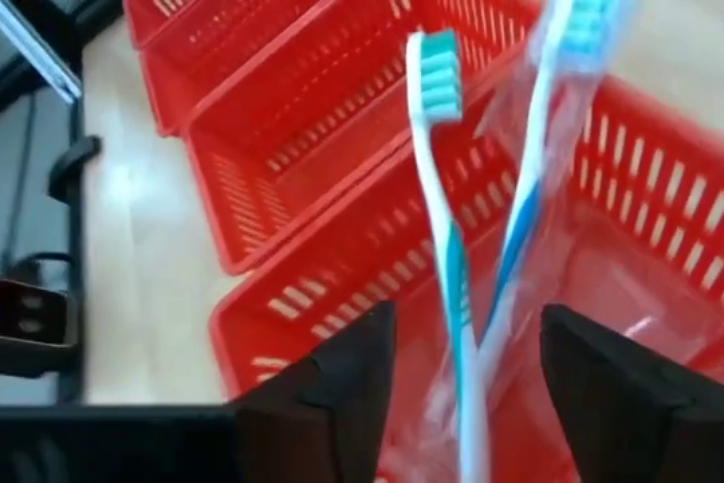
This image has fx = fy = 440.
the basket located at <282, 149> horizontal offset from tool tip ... Left: 9.3 cm.
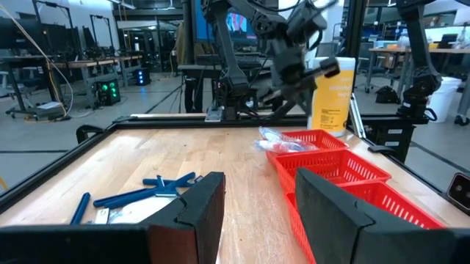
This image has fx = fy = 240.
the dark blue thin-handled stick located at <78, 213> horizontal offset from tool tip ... Left: 24.9 cm.
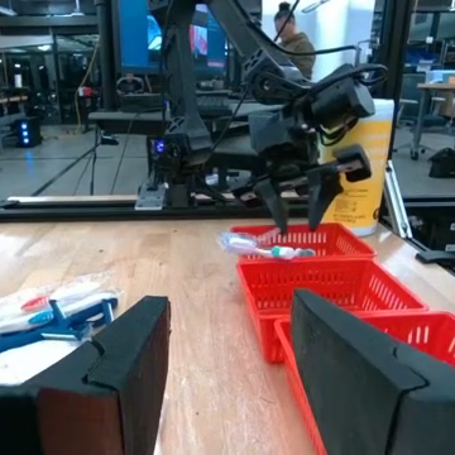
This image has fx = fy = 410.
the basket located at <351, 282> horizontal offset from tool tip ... Right: 16.9 cm.
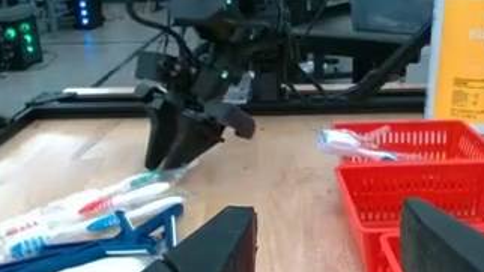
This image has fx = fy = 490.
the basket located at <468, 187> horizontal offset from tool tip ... Right: 16.5 cm.
